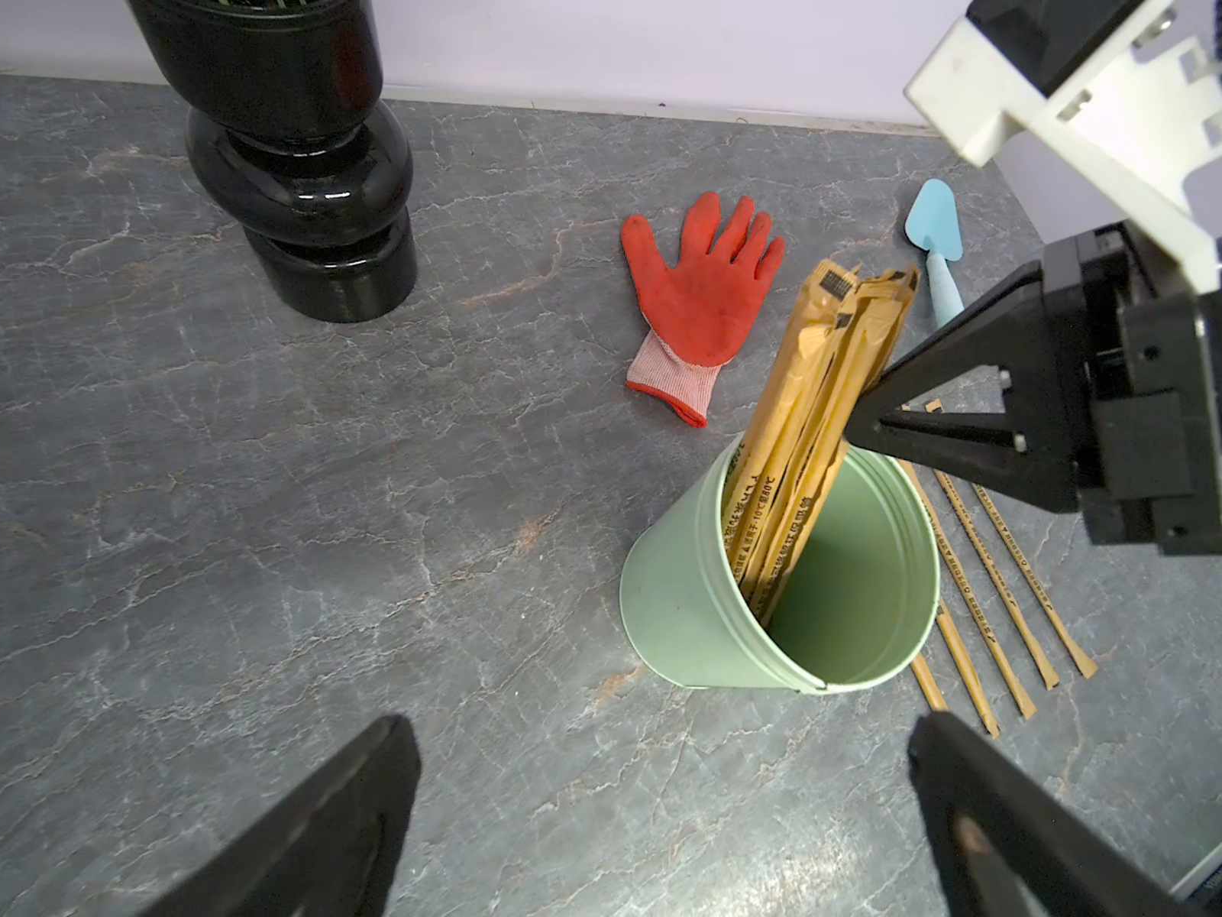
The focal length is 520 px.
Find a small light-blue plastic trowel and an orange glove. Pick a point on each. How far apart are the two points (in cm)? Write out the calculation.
Small light-blue plastic trowel: pixel (935, 237), depth ≈ 55.5 cm
Orange glove: pixel (701, 300), depth ≈ 42.5 cm
Difference in the image plane ≈ 28.2 cm
Depth difference = 55.5 - 42.5 = 13.0 cm
Straight-line distance = √(difference in the image plane² + depth difference²) = √(28.2² + 13.0²) = 31.1 cm
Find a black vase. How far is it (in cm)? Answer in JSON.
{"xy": [299, 147], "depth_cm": 24.4}
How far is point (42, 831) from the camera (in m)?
0.221
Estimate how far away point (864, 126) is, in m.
0.624
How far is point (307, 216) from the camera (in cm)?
26.7
